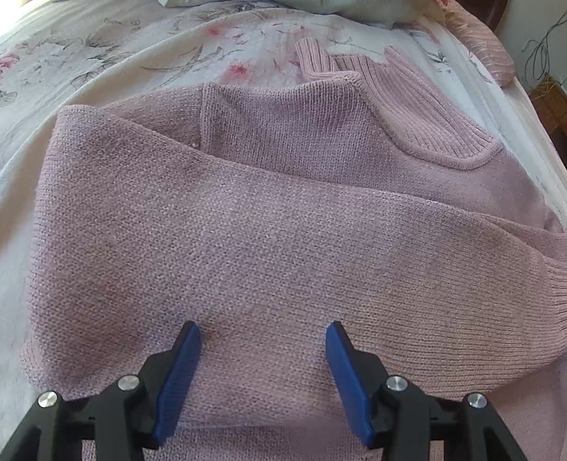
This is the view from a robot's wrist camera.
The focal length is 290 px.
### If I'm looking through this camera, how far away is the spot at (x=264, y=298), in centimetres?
13.2 cm

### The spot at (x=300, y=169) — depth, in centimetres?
16.9 cm

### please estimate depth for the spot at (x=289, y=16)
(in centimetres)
29.8 cm

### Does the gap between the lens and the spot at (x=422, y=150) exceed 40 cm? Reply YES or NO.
NO

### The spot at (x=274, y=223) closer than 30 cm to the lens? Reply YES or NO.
YES

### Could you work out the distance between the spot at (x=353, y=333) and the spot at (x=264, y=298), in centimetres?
4.8 cm

